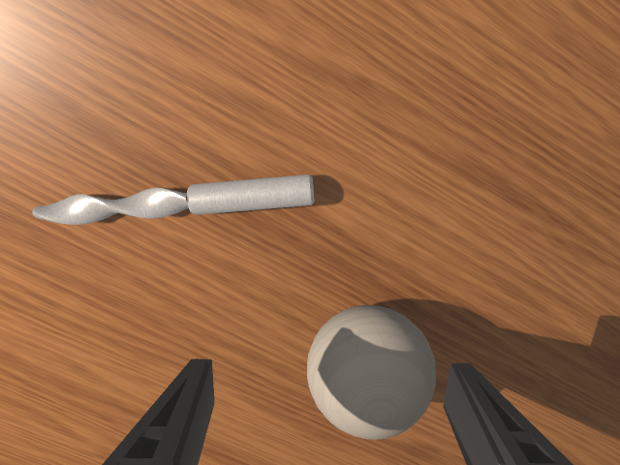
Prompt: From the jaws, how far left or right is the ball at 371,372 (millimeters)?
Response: 14 mm right, more or less.

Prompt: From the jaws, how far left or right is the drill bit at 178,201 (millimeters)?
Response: 50 mm left, more or less.

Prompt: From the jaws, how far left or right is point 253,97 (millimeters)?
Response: 24 mm left, more or less.

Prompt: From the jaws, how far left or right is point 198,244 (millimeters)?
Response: 47 mm left, more or less.

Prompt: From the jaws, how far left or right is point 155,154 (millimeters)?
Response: 59 mm left, more or less.

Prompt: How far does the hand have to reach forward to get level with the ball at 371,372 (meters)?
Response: 0.019 m or so.

